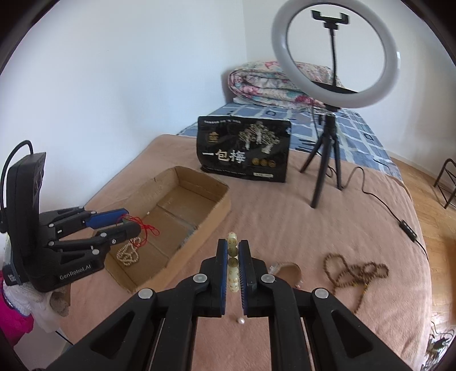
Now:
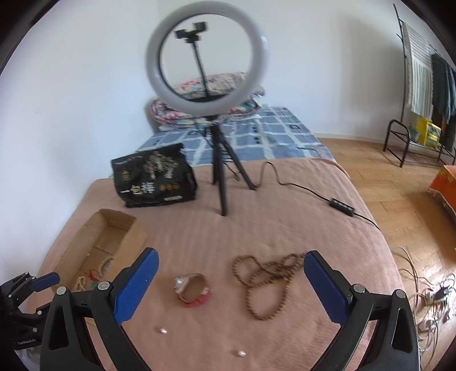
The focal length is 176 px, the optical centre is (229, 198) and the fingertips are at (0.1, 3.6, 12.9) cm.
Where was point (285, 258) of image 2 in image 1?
[366, 264]
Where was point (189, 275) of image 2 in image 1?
[283, 263]
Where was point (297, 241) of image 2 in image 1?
[375, 251]
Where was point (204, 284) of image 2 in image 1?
[298, 276]
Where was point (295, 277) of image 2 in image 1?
[370, 285]
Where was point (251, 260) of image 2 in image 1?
[340, 260]
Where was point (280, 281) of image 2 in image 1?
[360, 286]
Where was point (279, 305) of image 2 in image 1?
[356, 308]
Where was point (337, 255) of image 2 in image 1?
[400, 273]
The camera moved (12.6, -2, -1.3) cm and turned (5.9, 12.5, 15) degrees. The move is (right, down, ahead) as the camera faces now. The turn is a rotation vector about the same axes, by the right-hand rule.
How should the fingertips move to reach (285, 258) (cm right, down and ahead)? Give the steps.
Same point in image 1: (366, 264)
Lens distortion: too large to triangulate
Depth ≈ 28.8 cm
Right of the camera ≈ 10.0 cm
Down from the camera ≈ 10.7 cm
From the fingertips = (right, down, depth) − fingertips = (10.0, 10.7, 28.8) − (0.1, 3.6, 12.9) = (9.9, 7.1, 15.9) cm
Between the fingers? no
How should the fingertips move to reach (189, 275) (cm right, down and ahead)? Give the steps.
Same point in image 1: (283, 263)
Lens distortion: too large to triangulate
Depth ≈ 27.5 cm
Right of the camera ≈ -6.8 cm
Down from the camera ≈ 13.3 cm
From the fingertips = (right, down, depth) − fingertips = (-6.8, 13.3, 27.5) − (0.1, 3.6, 12.9) = (-6.9, 9.7, 14.6) cm
Between the fingers? no
